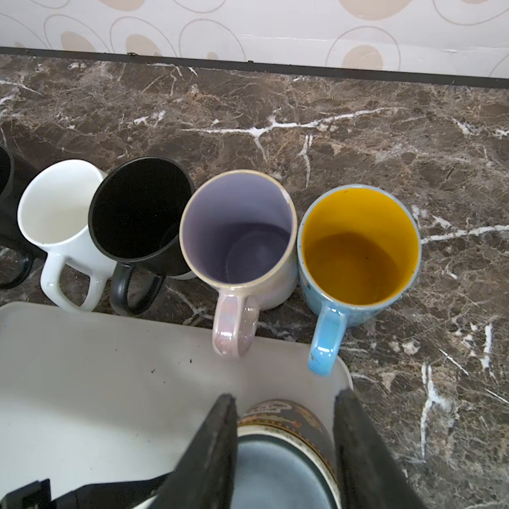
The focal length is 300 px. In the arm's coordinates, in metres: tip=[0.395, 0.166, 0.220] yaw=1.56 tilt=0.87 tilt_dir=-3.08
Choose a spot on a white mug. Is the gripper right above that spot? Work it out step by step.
White mug: at (59, 191)
Spot straight below the gripper: (301, 384)
Gap right in the image: about -0.233 m
Gap up in the image: about 0.166 m
Image right, in the arm's axes = (cos(yaw), sin(yaw)) = (cos(1.56), sin(1.56)) = (0.011, 1.000)
Image up, in the arm's axes = (-sin(yaw), cos(yaw)) = (-1.000, 0.011)
Move = gap right * image right + gap up * image up = -0.233 * (0.011, 1.000) + 0.166 * (-1.000, 0.011) = (-0.169, -0.231) m
Goal = tip + move = (0.395, 0.166) + (-0.169, -0.231) = (0.226, -0.065) m
Distance to move = sqrt((-0.169)^2 + (-0.231)^2) = 0.286 m
Lined up (within 0.02 m)? 0.286 >= 0.02, so no
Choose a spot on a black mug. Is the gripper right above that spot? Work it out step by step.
Black mug: at (140, 199)
Spot straight below the gripper: (301, 384)
Gap right in the image: about -0.146 m
Gap up in the image: about 0.153 m
Image right, in the arm's axes = (cos(yaw), sin(yaw)) = (cos(1.56), sin(1.56)) = (0.011, 1.000)
Image up, in the arm's axes = (-sin(yaw), cos(yaw)) = (-1.000, 0.011)
Move = gap right * image right + gap up * image up = -0.146 * (0.011, 1.000) + 0.153 * (-1.000, 0.011) = (-0.155, -0.144) m
Goal = tip + move = (0.395, 0.166) + (-0.155, -0.144) = (0.240, 0.022) m
Distance to move = sqrt((-0.155)^2 + (-0.144)^2) = 0.212 m
Lined up (within 0.02 m)? 0.212 >= 0.02, so no
